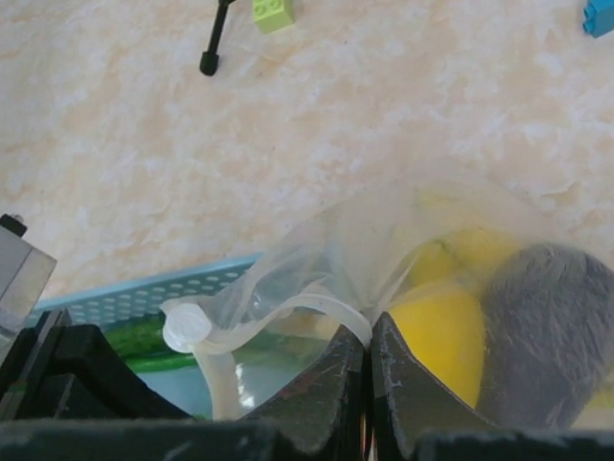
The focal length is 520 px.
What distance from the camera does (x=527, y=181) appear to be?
1.185ft

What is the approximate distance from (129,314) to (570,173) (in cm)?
36.0

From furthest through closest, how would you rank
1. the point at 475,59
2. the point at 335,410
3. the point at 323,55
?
the point at 323,55 > the point at 475,59 > the point at 335,410

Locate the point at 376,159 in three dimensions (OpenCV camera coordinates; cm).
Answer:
(5.7, -5.7, 42.0)

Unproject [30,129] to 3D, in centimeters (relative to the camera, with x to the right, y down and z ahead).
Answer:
(-29.8, -10.9, 61.6)

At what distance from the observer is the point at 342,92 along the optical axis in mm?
453

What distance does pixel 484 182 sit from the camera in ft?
1.23

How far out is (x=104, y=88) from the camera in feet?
1.92

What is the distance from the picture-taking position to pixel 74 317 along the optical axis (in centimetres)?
44.6

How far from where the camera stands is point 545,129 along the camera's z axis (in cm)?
36.6

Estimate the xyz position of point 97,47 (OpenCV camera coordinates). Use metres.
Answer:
(-0.225, -0.200, 0.610)

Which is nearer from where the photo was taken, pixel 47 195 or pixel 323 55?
pixel 323 55

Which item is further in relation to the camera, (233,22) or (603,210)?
(233,22)

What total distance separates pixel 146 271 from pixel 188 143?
0.12 metres

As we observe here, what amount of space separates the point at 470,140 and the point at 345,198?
109 millimetres

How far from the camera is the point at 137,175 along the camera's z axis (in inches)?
20.83

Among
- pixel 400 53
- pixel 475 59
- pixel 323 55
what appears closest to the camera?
pixel 475 59

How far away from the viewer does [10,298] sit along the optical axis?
0.17 metres

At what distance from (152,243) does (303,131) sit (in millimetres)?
172

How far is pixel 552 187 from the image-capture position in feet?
1.15

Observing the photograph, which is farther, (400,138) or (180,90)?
(180,90)

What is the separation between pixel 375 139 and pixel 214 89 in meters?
0.18
